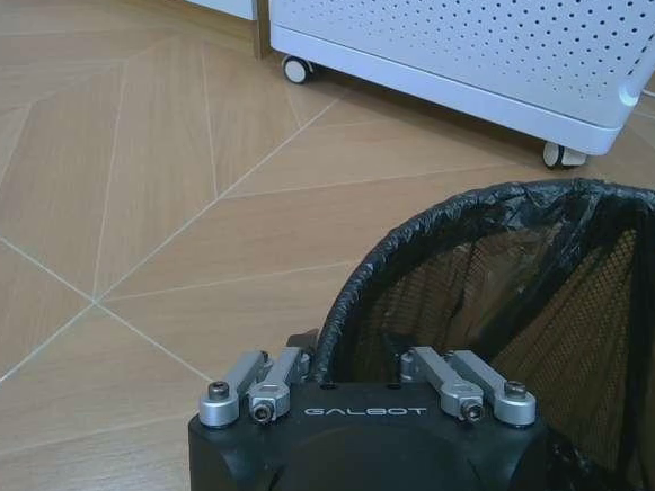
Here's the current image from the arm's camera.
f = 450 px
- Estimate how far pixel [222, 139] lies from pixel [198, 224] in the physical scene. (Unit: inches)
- 7.2 inches
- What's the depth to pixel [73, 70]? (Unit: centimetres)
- 79.2 centimetres
